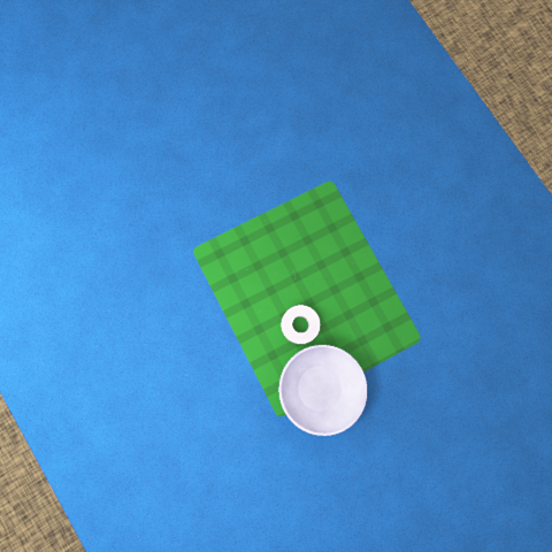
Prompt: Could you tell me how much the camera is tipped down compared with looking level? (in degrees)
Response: 80

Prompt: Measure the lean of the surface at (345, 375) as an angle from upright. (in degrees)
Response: 51

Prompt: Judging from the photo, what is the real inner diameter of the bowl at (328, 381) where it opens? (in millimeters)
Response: 146

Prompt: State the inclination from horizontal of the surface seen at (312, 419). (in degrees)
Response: 42

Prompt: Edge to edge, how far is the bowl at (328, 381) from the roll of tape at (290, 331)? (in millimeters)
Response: 18

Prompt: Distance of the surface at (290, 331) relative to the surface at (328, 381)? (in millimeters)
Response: 113

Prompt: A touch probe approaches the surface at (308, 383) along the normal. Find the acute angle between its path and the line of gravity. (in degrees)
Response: 0

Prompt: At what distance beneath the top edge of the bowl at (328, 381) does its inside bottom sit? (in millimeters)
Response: 39

